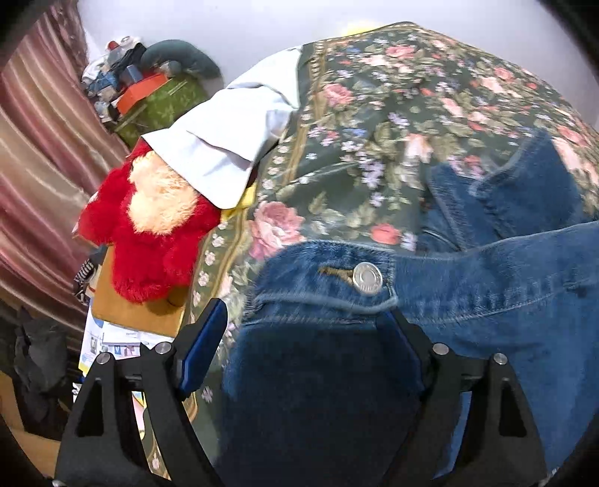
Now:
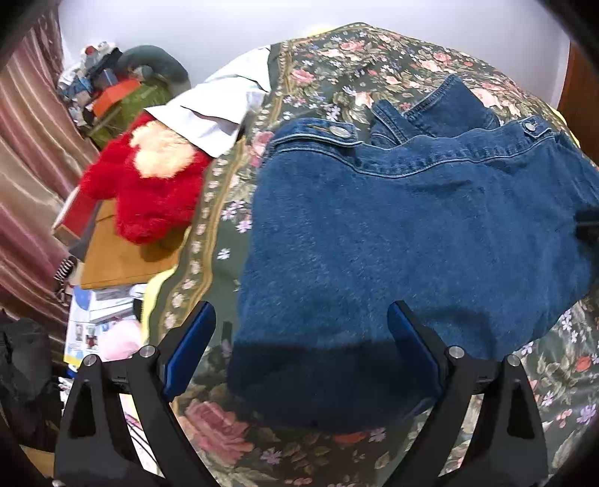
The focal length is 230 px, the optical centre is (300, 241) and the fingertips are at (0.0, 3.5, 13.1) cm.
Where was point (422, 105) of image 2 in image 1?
[501, 176]
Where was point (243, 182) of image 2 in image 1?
[235, 291]
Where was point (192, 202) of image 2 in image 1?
[192, 267]
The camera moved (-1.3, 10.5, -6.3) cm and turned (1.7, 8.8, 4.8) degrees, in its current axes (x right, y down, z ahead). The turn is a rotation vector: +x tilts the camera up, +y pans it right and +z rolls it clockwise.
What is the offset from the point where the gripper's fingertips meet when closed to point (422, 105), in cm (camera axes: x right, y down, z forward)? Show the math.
Same point in image 1: (501, 176)
Lens distortion: too large to triangulate
Depth by eye ≈ 21.6 cm
Right of the camera ≈ 15.0 cm
Down from the camera ≈ -16.7 cm
Offset = (right, down, depth) - fingertips = (15.0, -16.7, 21.6) - (0.0, 3.5, 13.1) = (15.0, -20.2, 8.5) cm
If I closed now, would that point be between the fingertips? no
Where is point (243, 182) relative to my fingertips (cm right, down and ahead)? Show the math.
Same point in image 1: (235, 291)
Lens distortion: small
Without the rotation = (235, 291) rotated by (-1.7, -8.8, -4.8) degrees = (199, 308)
Disparity in y = 308 - 182 = 126 px
Pixels from centre = 308 - 241 = 67 px
Depth = (focal length · move down - pixels from centre · move ahead) / disparity = (230 · 10.5 - 67 · (-6.3)) / 126 = (2415 - (-422.1)) / 126 = 2837.1 / 126 = 22.5 cm
Right of the camera ≈ -5.8 cm
Down from the camera ≈ -6.0 cm
Offset = (right, down, depth) - fingertips = (-5.8, -6.0, 22.5) - (0.0, 3.5, 13.1) = (-5.8, -9.5, 9.4) cm
If I closed now, would that point be between the fingertips? no
